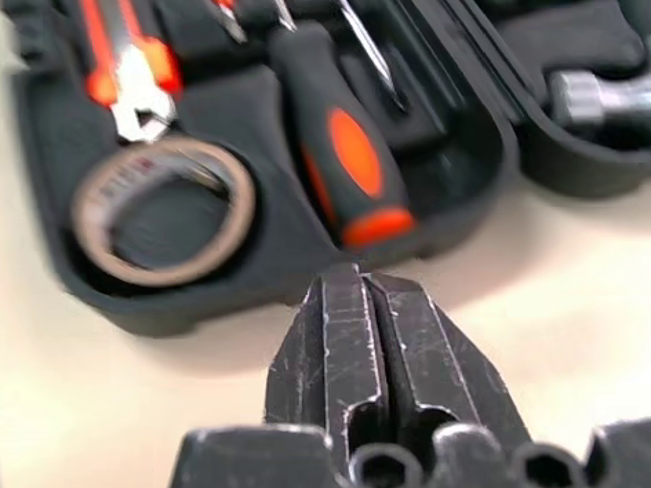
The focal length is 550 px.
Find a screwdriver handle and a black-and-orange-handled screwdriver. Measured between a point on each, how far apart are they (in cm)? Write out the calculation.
Screwdriver handle: at (352, 170), depth ≈ 16.4 cm
Black-and-orange-handled screwdriver: at (131, 72), depth ≈ 18.9 cm
Difference in the image plane ≈ 8.4 cm
Depth difference = 18.9 - 16.4 = 2.5 cm
Straight-line distance = √(difference in the image plane² + depth difference²) = √(8.4² + 2.5²) = 8.8 cm
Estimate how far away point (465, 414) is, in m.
0.06
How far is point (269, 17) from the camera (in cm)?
20.4
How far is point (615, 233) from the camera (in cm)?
18.0
